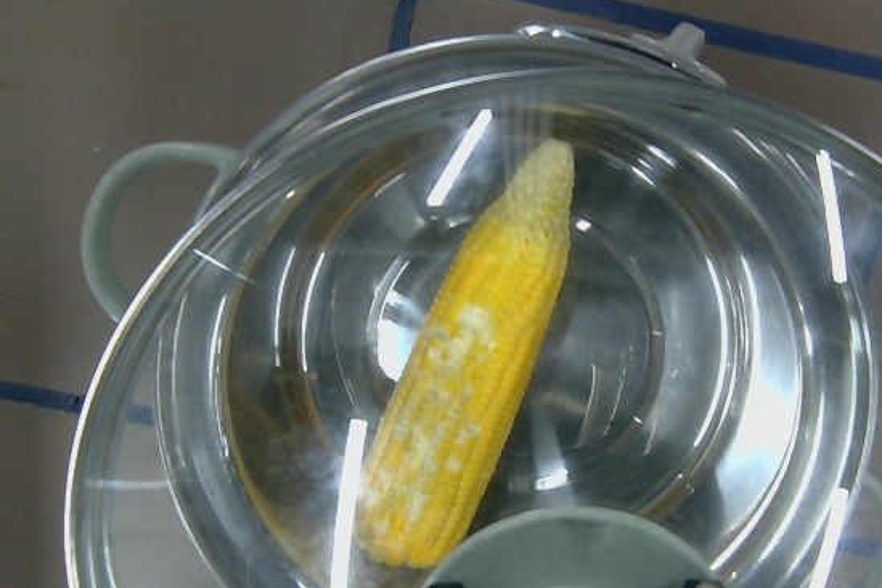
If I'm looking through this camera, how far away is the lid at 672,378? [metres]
Maybe 0.289m.
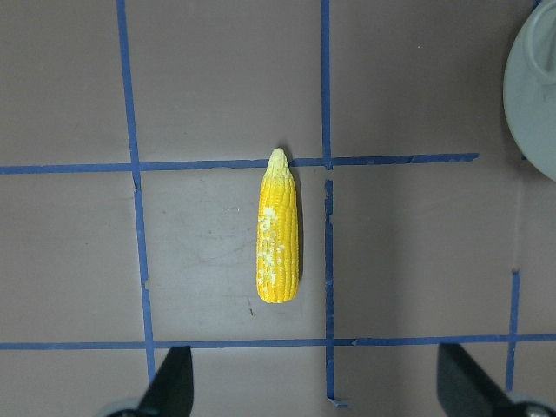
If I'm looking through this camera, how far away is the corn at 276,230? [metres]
Maybe 0.464m.
